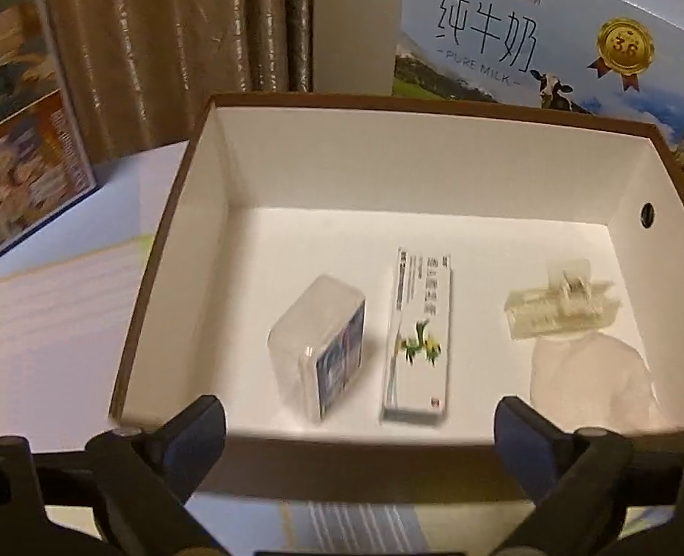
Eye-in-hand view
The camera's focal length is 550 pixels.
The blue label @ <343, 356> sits 32 centimeters from the camera.
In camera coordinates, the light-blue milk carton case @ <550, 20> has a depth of 38 centimeters.
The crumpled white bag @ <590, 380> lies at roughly 33 centimeters from the camera.
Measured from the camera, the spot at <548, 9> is 37 centimeters away.
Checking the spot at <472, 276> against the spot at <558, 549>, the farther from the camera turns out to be the spot at <472, 276>.
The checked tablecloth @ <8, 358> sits 36 centimeters from the camera.
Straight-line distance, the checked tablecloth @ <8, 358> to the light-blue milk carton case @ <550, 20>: 50 centimeters.
